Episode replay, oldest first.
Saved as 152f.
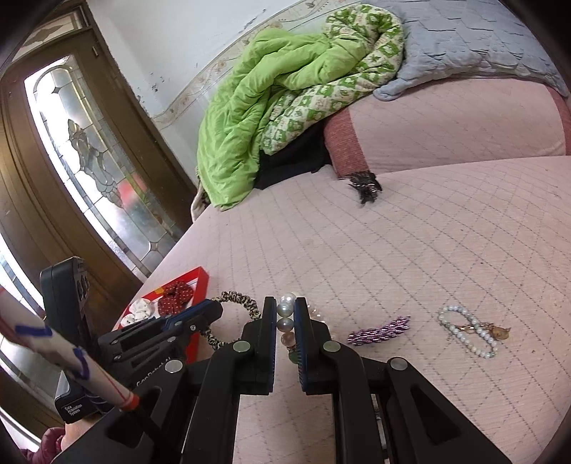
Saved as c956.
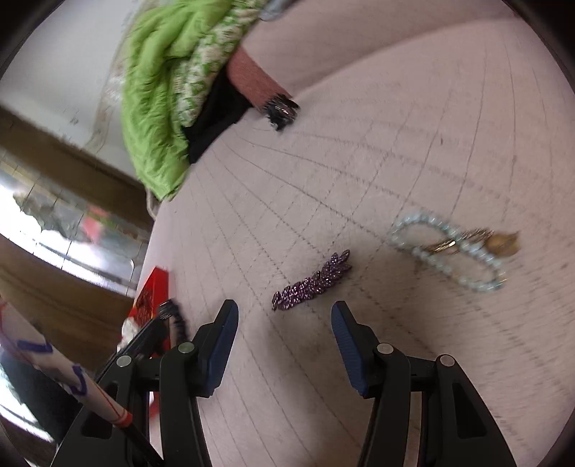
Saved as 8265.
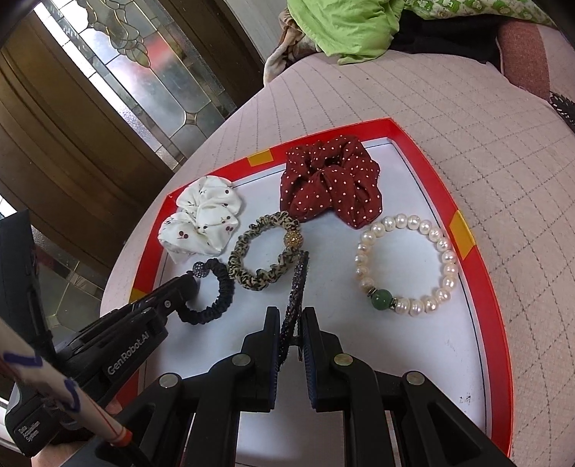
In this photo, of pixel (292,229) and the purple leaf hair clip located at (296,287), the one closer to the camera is the purple leaf hair clip located at (296,287).
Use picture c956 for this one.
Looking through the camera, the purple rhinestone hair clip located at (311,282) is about 16.3 cm away.
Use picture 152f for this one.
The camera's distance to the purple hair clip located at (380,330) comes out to 19.7 cm.
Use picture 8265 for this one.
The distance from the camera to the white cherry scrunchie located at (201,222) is 19.1 cm.
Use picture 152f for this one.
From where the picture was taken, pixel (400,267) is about 24.2 cm away.
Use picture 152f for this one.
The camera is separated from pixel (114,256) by 79.7 cm.
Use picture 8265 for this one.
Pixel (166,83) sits 59.3 cm from the camera.
